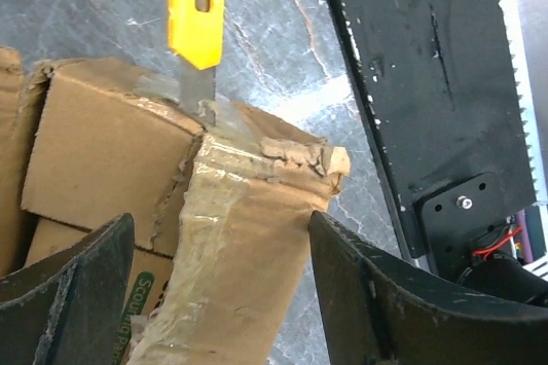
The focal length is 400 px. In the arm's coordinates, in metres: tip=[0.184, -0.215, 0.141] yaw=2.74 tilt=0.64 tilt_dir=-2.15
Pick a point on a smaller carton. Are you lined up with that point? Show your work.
Smaller carton: pixel (112, 156)
Where the gripper would land if it went straight down: (221, 223)
Error right in the image: about -0.038 m
Error up in the image: about 0.025 m
Image right, in the arm's axes = (cos(yaw), sin(yaw)) = (cos(2.74), sin(2.74)) = (-0.920, 0.391)
Image up, in the arm's axes = (-sin(yaw), cos(yaw)) = (-0.391, -0.920)
Move = error right * image right + error up * image up = -0.038 * (-0.920, 0.391) + 0.025 * (-0.391, -0.920) = (0.025, -0.038) m
Goal = tip + move = (0.184, -0.215) + (0.025, -0.038) = (0.209, -0.253) m
Distance to move = sqrt(0.025^2 + (-0.038)^2) = 0.045 m
Lined up (within 0.02 m)? 0.045 >= 0.02, so no
